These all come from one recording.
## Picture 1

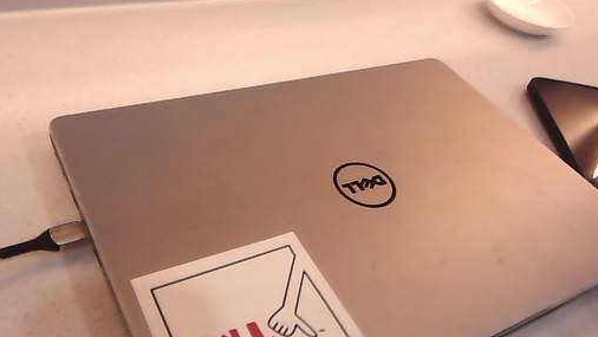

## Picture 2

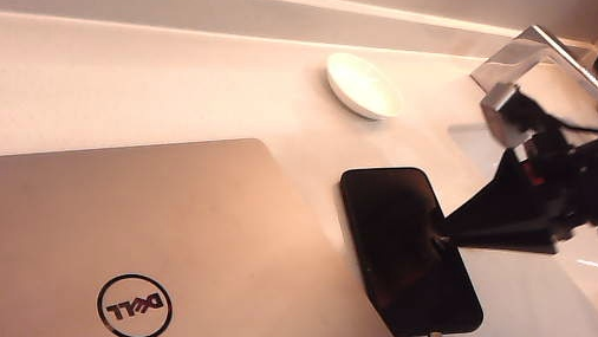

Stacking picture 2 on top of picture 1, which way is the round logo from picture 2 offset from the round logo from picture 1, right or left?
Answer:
left
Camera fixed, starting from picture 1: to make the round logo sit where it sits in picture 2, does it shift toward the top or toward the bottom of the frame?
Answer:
toward the bottom
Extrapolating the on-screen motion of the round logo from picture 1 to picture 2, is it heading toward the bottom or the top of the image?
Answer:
the bottom
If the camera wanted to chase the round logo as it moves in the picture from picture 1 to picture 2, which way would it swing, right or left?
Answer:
left
